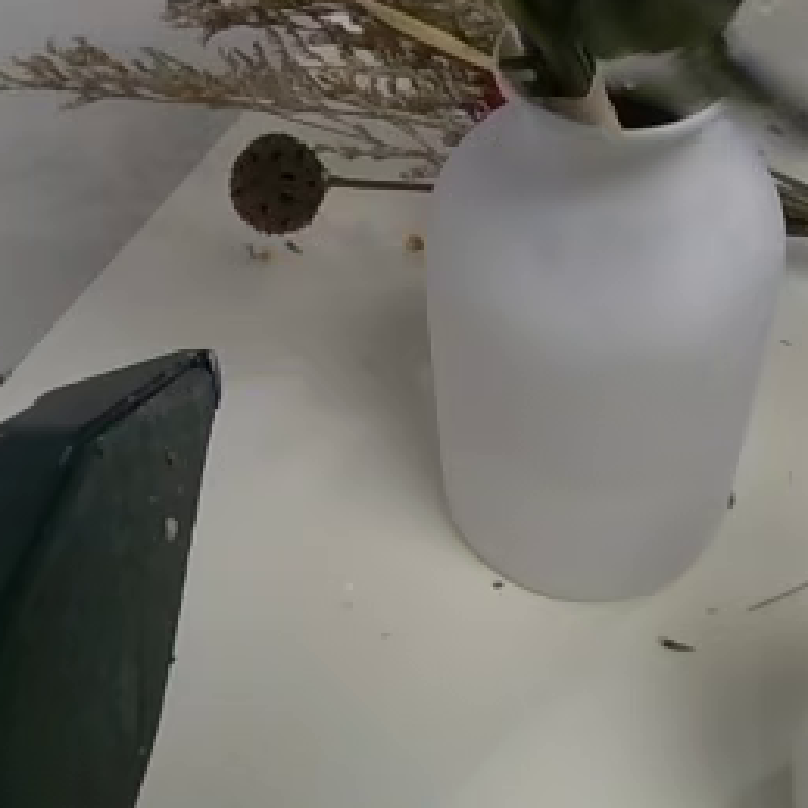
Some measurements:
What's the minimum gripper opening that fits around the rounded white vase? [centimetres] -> 6.7 centimetres.
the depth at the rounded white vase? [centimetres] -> 22.2 centimetres.
